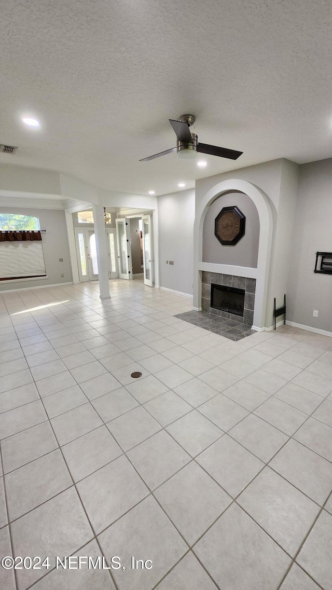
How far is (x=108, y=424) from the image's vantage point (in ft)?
7.34

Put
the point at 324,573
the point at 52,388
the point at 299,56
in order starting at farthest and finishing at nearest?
the point at 52,388, the point at 299,56, the point at 324,573

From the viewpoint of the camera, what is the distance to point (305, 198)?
395cm

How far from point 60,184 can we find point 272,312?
15.2ft

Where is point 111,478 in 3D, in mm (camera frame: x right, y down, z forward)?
(-397, 1345, 1735)

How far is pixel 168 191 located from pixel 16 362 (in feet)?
16.9

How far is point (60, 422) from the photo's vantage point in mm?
2275

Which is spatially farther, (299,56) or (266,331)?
(266,331)

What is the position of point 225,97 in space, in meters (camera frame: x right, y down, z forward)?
(0.51, -1.68, 2.02)

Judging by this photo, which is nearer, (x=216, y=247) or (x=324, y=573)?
(x=324, y=573)

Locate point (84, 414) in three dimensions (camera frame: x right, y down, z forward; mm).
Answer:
(-809, 1193, 2359)

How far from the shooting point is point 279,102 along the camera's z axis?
2104 millimetres

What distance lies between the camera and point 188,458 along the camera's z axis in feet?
6.15

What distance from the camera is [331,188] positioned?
144 inches

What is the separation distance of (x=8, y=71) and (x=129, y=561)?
3.20m

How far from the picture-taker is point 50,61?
1.59 metres

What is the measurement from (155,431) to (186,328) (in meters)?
2.46

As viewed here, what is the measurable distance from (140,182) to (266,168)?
2.61 meters

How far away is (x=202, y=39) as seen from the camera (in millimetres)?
1431

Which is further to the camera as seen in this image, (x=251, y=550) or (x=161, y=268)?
(x=161, y=268)

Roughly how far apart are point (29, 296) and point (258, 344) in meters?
6.49

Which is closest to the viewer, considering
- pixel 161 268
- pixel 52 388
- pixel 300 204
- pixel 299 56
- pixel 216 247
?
pixel 299 56

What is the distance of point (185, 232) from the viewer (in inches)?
245
